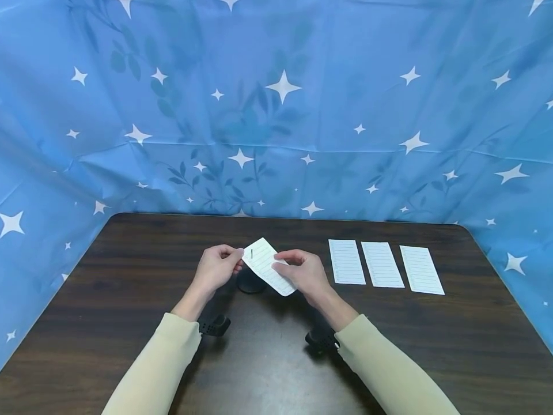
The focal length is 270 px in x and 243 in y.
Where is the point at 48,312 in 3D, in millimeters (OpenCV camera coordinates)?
(-486, 249, 558)

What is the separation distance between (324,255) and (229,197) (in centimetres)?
30.9

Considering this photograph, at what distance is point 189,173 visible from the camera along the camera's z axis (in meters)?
0.691

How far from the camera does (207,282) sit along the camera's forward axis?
1.509ft

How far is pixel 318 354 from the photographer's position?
50.7cm

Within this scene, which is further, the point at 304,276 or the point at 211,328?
the point at 304,276

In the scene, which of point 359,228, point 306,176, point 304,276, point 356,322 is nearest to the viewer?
point 356,322

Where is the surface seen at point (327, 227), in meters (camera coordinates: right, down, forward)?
(0.145, 0.065, 0.778)

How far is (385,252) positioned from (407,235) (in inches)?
4.24

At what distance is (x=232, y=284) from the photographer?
0.609 m

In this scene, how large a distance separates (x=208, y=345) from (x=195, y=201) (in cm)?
42.8

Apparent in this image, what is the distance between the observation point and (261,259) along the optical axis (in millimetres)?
551

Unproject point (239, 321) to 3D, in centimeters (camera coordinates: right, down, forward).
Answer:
(-7.6, 25.8, 54.9)

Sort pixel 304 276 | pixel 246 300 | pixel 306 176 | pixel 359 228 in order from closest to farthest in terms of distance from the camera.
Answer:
pixel 304 276
pixel 246 300
pixel 306 176
pixel 359 228

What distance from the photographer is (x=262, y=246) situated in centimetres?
56.6

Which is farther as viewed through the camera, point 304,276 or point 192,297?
point 304,276

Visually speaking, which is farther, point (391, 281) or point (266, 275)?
point (391, 281)

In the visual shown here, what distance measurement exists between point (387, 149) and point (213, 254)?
43.9cm

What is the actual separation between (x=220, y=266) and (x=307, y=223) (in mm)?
370

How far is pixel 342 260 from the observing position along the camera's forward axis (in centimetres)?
66.9

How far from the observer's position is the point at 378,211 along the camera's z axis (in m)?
0.755

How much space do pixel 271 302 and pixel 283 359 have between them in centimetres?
12.3

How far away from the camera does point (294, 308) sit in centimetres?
57.7
